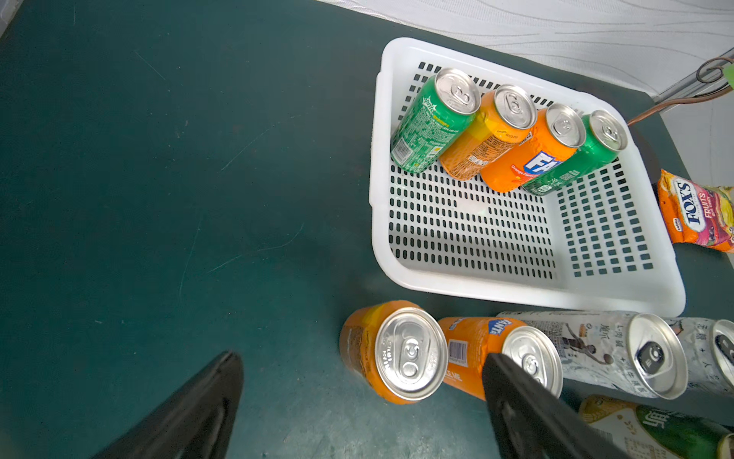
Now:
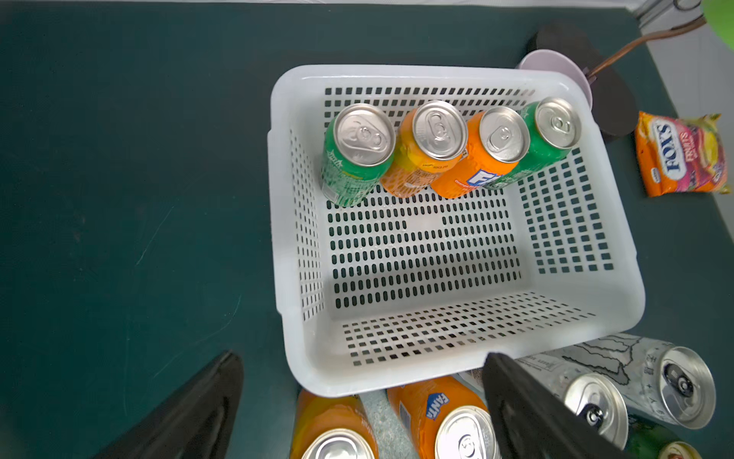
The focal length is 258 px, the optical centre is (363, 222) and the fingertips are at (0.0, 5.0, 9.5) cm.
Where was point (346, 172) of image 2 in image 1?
[437, 116]
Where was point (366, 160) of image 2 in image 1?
[458, 109]
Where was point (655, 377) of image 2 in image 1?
[707, 341]
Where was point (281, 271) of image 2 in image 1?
[378, 169]
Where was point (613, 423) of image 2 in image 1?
[673, 366]
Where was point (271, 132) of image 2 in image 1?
[380, 73]
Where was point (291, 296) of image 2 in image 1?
[383, 194]
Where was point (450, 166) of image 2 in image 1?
[519, 139]
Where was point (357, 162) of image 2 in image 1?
[451, 107]
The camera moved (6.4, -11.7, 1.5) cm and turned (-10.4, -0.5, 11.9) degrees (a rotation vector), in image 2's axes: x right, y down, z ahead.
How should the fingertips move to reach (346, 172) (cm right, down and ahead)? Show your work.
Same point in image 1: (437, 116)
Lens distortion: small
With the camera's turn undone = (437, 116) rotated by (10.4, 0.5, -11.9) degrees = (416, 41)
Parallax in y = 41 − 172 = -131 px
Pixels from centre = 41 − 222 = -181 px
Depth = (focal length × move down − pixels from centre × move ahead) ÷ parallax = (258 × (-11.7) − (-181) × 1.5) ÷ (-131) = (-3018.6 − (-271.5)) ÷ (-131) = -2747.1 ÷ (-131) = 21.0 cm
Right of the camera ≈ -1.3 cm
Down from the camera ≈ -3.8 cm
Offset = (right, down, depth) − fingertips = (-1.3, -3.8, 21.0) − (0.0, 5.0, 9.5) = (-1.3, -8.8, 11.5) cm
Between the fingers? no
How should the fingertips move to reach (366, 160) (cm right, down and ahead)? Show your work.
Same point in image 1: (458, 109)
Lens distortion: small
With the camera's turn undone = (458, 109) rotated by (10.4, 0.5, -11.9) degrees = (438, 27)
Parallax in y = 27 − 160 = -133 px
Pixels from centre = 27 − 222 = -195 px
Depth = (focal length × move down − pixels from centre × move ahead) ÷ parallax = (258 × (-11.7) − (-195) × 1.5) ÷ (-133) = (-3018.6 − (-292.5)) ÷ (-133) = -2726.1 ÷ (-133) = 20.5 cm
Right of the camera ≈ 0.3 cm
Down from the camera ≈ -4.6 cm
Offset = (right, down, depth) − fingertips = (0.3, -4.6, 20.5) − (0.0, 5.0, 9.5) = (0.3, -9.6, 11.0) cm
Between the fingers? no
